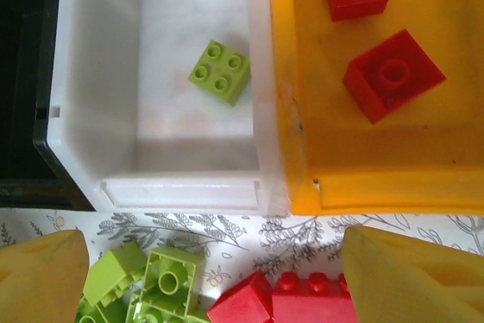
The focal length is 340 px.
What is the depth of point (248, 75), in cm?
22.5
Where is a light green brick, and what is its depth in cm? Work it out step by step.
Location: (220, 72)
Opposite edges: (200, 58), (245, 85)
Span in the image = sqrt((245 - 200)^2 + (85 - 58)^2) = 52 px
Real span ≈ 3.5 cm
Distance from the camera = focal length * real span / span in the image = 340 * 3.5 / 52 = 22.9 cm
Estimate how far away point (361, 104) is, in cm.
19.5
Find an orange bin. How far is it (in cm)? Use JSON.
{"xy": [421, 171], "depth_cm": 15.5}
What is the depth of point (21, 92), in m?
0.29
